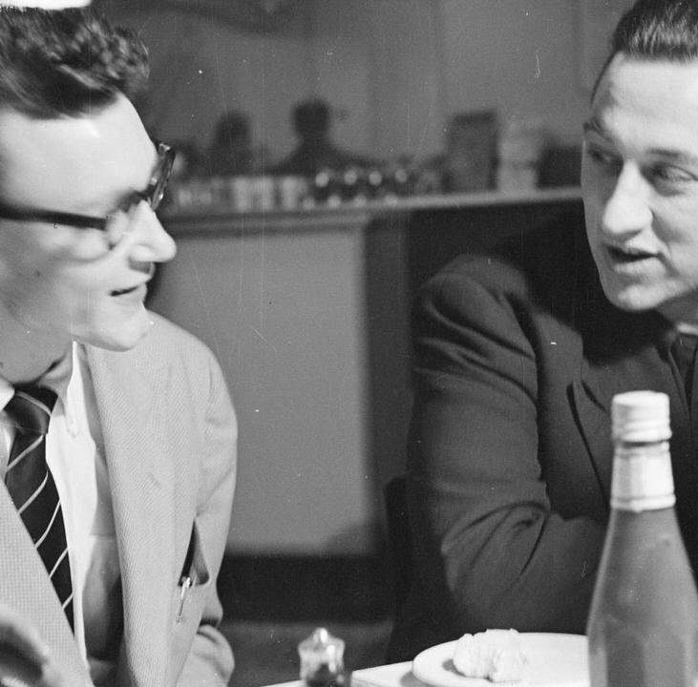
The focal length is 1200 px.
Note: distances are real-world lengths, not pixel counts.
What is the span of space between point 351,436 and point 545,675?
0.30 meters

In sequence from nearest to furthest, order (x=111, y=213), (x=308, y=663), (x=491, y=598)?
(x=308, y=663)
(x=111, y=213)
(x=491, y=598)

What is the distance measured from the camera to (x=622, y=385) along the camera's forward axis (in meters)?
1.28

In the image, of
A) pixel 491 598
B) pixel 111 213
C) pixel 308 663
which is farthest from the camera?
pixel 491 598

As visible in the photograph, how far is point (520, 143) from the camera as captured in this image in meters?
1.26

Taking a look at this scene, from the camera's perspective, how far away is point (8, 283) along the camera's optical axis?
1.07 metres

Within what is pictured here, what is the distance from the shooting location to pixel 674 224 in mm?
1306

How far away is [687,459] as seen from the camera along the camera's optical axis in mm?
1298

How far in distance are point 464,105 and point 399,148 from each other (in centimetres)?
8

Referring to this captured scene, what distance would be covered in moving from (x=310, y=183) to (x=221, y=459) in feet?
1.09

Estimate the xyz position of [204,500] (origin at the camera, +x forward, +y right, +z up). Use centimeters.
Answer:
(123, -15, -16)

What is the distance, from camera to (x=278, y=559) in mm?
1214

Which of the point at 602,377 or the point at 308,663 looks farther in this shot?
the point at 602,377

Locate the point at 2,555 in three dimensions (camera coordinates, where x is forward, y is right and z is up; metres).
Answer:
(1.08, -0.32, -0.20)

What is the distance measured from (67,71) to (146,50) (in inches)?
2.9

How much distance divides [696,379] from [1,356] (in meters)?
0.72

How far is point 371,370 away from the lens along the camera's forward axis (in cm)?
127

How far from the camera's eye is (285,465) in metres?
1.22

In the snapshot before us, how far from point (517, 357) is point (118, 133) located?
0.53 m

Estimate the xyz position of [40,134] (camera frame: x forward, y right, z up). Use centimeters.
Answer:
(106, -27, 18)

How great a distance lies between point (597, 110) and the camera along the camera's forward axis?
1238 mm

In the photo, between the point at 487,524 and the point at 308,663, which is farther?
the point at 487,524

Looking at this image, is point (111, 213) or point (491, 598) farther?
point (491, 598)
